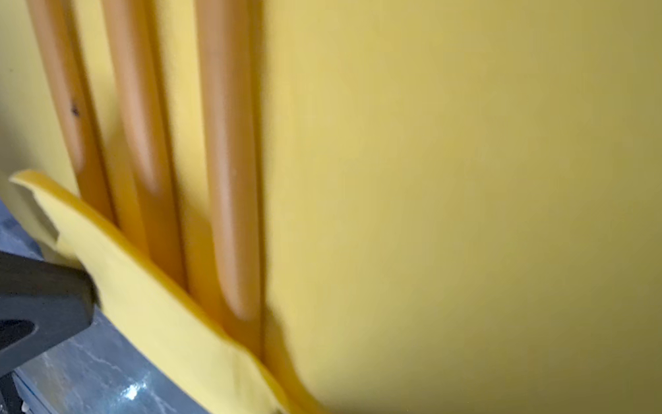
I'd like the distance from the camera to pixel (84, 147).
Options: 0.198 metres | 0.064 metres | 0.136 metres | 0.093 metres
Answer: 0.093 metres
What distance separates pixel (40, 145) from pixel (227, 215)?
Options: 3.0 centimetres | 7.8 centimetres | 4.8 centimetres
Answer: 7.8 centimetres
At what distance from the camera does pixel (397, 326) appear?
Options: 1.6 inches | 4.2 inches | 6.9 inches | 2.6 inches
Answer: 2.6 inches
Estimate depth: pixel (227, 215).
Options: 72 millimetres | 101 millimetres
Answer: 72 millimetres
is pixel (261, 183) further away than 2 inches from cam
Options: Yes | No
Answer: Yes
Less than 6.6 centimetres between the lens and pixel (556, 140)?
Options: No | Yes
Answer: Yes
